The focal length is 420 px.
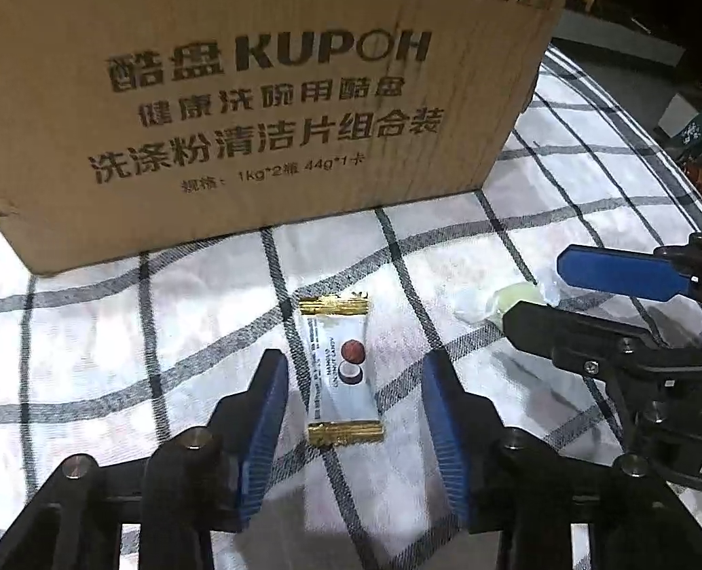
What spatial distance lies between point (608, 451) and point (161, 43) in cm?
21.6

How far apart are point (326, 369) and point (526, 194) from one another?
0.15 meters

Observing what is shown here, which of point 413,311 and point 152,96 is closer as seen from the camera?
point 152,96

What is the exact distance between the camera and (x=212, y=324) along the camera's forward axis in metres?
0.15

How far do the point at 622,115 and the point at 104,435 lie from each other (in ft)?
1.40

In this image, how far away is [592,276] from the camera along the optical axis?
153mm

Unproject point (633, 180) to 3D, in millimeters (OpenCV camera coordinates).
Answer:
(206, -72, 246)

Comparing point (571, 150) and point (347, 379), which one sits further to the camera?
point (571, 150)

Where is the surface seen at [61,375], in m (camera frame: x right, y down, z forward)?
(-0.113, 0.038, 0.132)

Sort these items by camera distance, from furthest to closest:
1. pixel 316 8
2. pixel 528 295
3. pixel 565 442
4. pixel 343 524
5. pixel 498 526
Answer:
pixel 528 295 > pixel 565 442 > pixel 343 524 > pixel 316 8 > pixel 498 526

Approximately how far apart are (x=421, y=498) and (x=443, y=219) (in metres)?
0.13

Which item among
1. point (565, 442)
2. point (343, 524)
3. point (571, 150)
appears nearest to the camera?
point (343, 524)

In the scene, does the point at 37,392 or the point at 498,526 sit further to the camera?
the point at 37,392

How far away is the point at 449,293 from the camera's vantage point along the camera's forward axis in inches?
6.91

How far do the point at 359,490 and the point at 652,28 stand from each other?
11.229ft

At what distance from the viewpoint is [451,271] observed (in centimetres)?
18.2

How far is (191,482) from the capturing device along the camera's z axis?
0.07 metres

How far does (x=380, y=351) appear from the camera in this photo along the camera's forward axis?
158mm

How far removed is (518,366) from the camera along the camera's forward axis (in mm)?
160

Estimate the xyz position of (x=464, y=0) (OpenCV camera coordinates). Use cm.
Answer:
(3.7, -9.1, 10.8)

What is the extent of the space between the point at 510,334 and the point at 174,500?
0.382 feet

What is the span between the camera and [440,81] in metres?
0.14

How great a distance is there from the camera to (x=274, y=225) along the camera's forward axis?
18.4 cm
